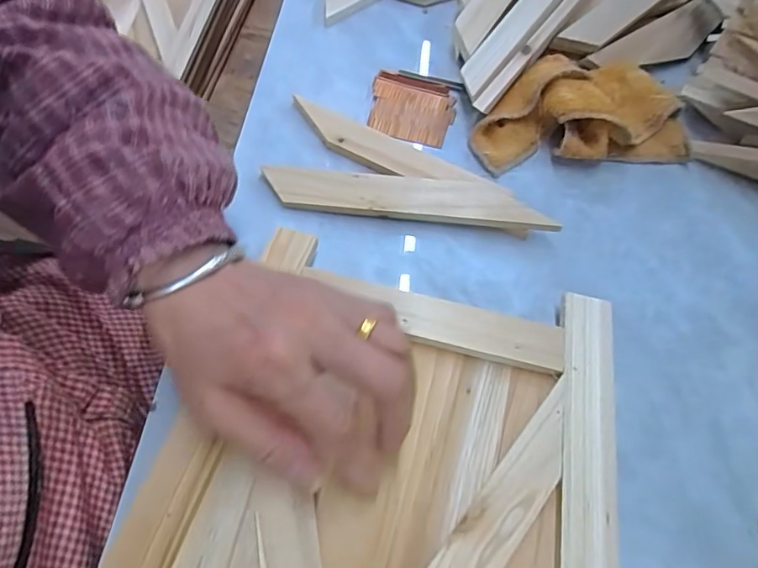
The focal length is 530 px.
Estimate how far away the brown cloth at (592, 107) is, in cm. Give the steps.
Edge pixels: (469, 143), (686, 129)
Actual size ≈ 16.1 cm
Size in pixels = √((686 − 469)² + (143 − 129)²) = 217 px
Distance from the camera = focal length × actual size ÷ size in pixels = 530 × 16.1 ÷ 217 = 39.3 cm
